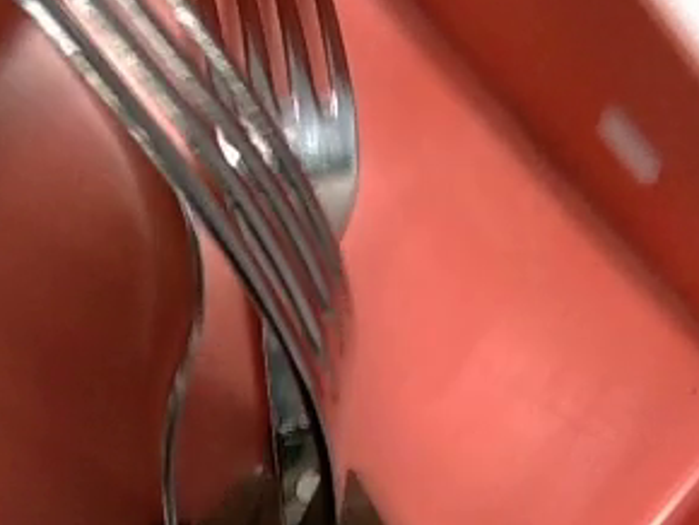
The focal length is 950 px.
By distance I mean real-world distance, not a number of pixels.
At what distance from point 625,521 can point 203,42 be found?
0.475 ft

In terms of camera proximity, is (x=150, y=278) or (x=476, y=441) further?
(x=476, y=441)

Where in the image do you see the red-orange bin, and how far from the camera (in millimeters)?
(582,367), 212 millimeters

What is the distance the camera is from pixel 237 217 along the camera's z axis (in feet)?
0.509

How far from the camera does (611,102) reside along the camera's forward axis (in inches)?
6.39

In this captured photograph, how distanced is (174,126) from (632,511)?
142 millimetres

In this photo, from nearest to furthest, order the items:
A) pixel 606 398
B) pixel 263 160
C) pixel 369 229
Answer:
pixel 263 160 < pixel 369 229 < pixel 606 398

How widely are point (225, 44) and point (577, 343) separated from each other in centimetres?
9.9

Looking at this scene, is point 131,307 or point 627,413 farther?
point 627,413

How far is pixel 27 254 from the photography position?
171 mm

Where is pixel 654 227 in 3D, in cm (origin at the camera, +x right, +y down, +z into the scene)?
(6.1, -0.7, 19.1)

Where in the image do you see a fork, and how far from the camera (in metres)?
(256, 198), 0.157 metres

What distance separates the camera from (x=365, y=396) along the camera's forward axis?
19.6 centimetres

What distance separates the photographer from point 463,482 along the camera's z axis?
0.676 feet

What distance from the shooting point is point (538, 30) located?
161 mm

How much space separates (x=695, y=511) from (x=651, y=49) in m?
0.126

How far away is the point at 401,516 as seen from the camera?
202 mm

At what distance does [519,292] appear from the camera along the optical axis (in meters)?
0.204

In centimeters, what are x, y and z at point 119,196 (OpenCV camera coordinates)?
(-4.2, -1.2, 17.5)
